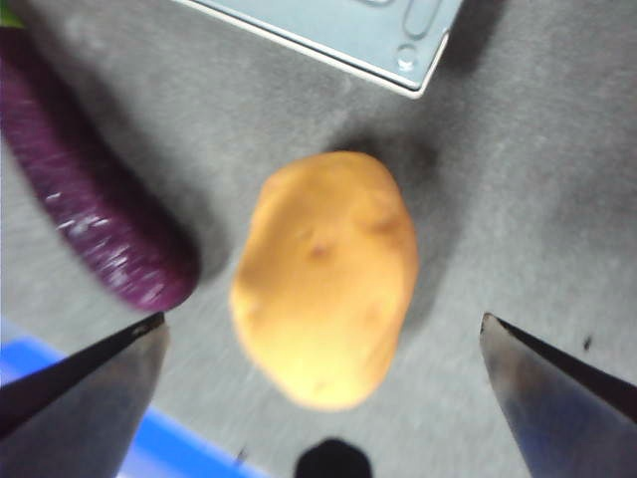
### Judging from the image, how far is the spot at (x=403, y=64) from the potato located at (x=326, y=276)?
Approximately 69 millimeters

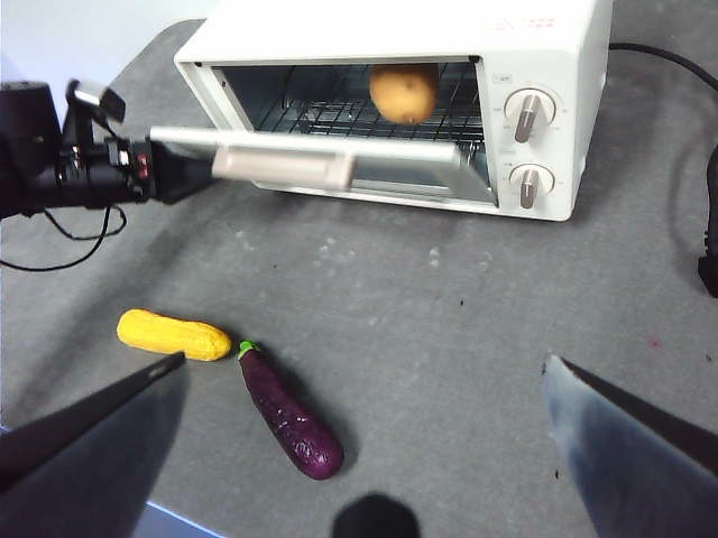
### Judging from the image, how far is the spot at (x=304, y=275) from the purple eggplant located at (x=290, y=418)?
Approximately 176 millimeters

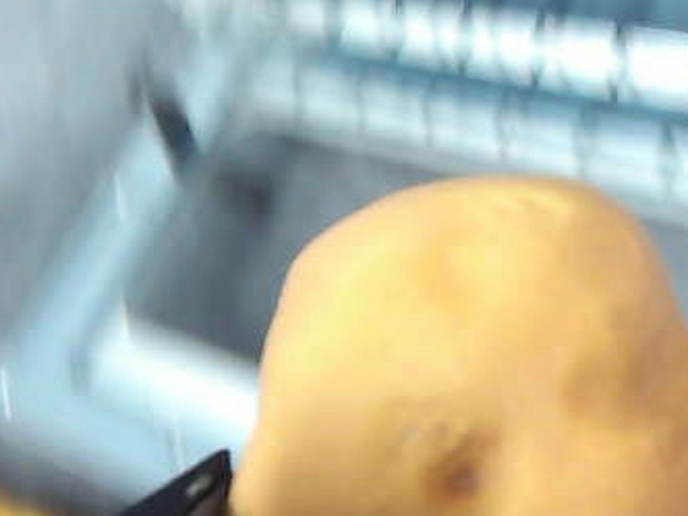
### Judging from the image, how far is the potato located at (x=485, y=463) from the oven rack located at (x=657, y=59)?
Approximately 206 millimeters

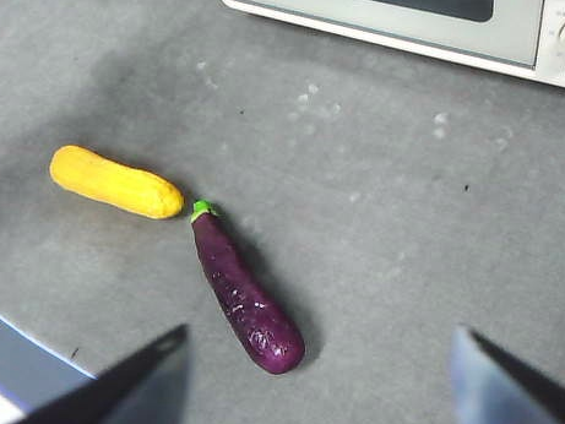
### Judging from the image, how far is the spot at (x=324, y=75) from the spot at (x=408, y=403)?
Approximately 295 millimeters

